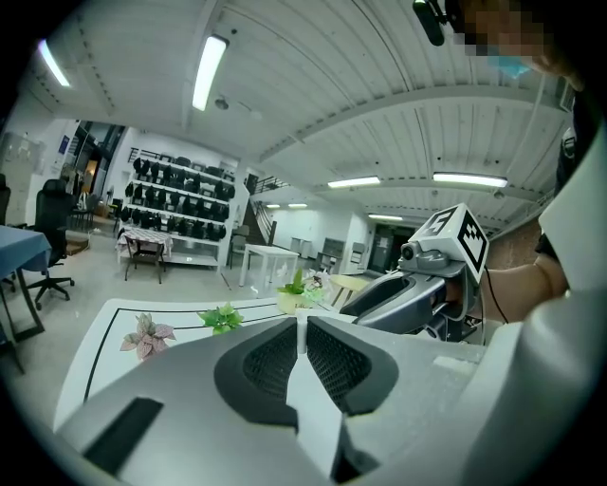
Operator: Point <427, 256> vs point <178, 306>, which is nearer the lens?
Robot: Point <427, 256>.
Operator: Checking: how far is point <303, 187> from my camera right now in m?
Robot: 4.40 metres.
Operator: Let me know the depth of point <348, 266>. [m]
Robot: 5.11 metres.
